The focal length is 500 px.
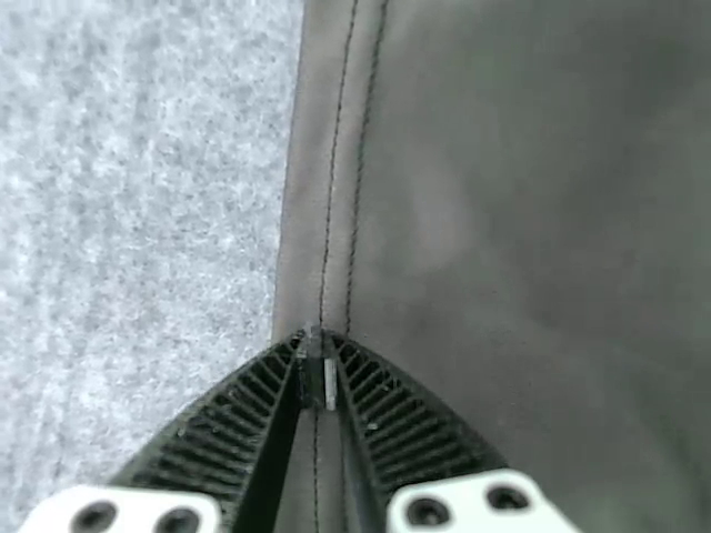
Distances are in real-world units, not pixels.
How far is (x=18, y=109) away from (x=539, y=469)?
0.157 m

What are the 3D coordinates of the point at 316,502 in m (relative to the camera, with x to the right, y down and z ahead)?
(-0.007, 0.062, 0.129)

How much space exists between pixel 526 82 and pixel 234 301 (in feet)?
0.287

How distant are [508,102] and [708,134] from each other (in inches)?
1.86

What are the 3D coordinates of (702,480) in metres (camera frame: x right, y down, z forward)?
(0.093, 0.057, 0.130)

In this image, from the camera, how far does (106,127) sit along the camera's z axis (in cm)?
12.3

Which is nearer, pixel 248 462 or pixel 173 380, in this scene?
pixel 248 462

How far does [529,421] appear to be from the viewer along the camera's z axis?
128 millimetres

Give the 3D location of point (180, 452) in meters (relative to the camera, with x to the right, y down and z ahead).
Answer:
(-0.027, 0.032, 0.085)

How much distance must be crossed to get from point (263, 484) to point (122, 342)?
0.204ft

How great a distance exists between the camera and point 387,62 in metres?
0.115

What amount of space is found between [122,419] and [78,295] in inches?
1.35

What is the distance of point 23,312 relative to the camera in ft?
0.422

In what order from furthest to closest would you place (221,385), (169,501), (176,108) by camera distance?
(176,108), (221,385), (169,501)

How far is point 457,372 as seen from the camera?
12.6cm

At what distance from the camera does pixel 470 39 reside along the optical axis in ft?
0.376

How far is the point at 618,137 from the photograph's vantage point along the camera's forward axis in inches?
4.66

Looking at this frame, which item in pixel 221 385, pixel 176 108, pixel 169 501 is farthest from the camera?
pixel 176 108

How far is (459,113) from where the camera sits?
0.386ft

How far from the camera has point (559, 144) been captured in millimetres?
119

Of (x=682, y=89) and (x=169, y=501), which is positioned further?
(x=682, y=89)

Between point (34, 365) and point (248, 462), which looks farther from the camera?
point (34, 365)

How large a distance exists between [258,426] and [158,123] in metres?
0.076
